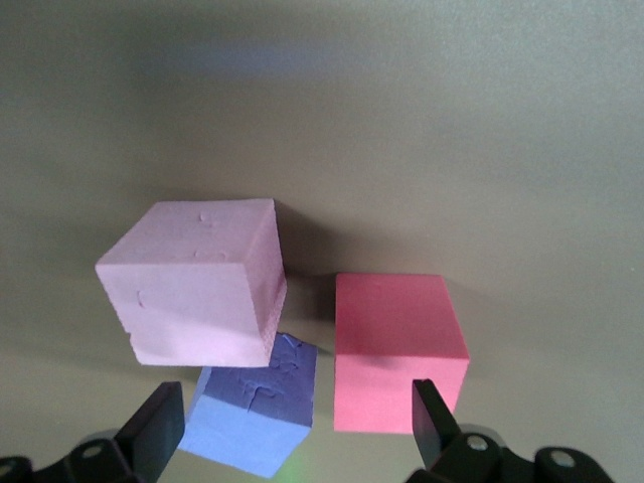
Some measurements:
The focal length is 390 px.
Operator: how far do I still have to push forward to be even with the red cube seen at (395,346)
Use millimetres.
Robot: Approximately 9 millimetres.
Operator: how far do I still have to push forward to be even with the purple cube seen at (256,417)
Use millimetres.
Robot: Approximately 33 millimetres.
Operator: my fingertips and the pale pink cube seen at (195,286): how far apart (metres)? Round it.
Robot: About 0.06 metres.
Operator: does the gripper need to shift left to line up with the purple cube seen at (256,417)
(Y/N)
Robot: Y.
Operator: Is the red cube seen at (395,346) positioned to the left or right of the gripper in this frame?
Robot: Right, no doubt.
